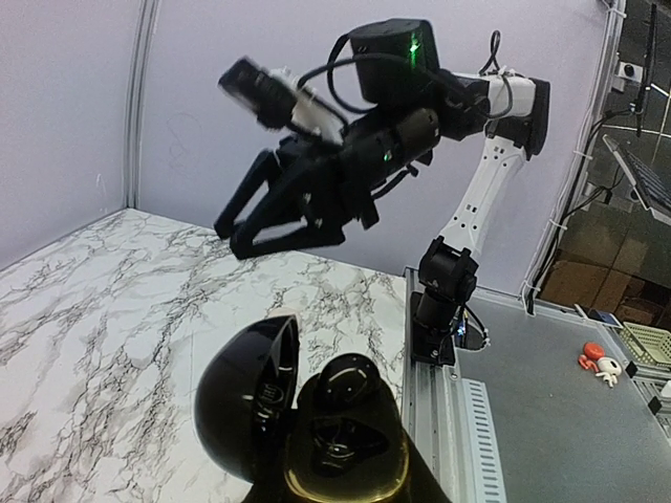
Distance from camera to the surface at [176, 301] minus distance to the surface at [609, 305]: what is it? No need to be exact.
approximately -1874 millimetres
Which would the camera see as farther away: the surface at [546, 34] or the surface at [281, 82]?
the surface at [546, 34]
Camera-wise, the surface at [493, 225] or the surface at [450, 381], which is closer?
the surface at [450, 381]
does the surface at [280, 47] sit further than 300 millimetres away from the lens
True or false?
true
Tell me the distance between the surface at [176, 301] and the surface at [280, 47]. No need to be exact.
approximately 537 millimetres
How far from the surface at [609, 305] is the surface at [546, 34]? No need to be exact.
approximately 2743 millimetres
